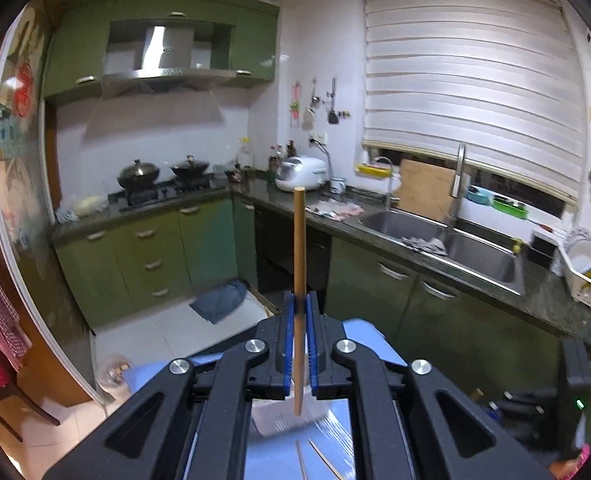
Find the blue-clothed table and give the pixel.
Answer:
[278,465]

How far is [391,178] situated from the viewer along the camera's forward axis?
131.3cm

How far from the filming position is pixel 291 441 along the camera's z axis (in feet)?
1.01

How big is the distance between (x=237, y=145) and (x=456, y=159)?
5.896 ft

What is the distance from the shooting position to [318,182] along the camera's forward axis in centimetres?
150.2

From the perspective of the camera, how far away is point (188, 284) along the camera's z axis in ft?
5.34

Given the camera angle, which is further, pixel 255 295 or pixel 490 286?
pixel 255 295

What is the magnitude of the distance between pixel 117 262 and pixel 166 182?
77.2cm

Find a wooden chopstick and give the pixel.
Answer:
(300, 238)

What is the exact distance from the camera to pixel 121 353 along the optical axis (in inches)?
44.32

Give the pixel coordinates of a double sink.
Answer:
[438,234]

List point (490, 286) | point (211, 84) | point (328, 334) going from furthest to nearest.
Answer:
point (211, 84), point (490, 286), point (328, 334)

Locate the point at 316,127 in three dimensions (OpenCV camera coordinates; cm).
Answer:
(14.7, -81.6, 160.6)

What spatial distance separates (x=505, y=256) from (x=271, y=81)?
201.3cm

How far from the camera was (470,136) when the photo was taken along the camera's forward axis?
0.93 metres

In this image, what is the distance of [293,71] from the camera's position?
1591 mm

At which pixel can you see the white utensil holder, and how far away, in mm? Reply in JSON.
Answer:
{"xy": [276, 418], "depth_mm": 281}

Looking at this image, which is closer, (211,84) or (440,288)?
(440,288)

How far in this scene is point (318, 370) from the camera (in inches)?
2.80

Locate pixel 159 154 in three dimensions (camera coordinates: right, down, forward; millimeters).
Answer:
(-1095, -687, 1621)

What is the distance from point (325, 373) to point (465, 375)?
98.4 centimetres
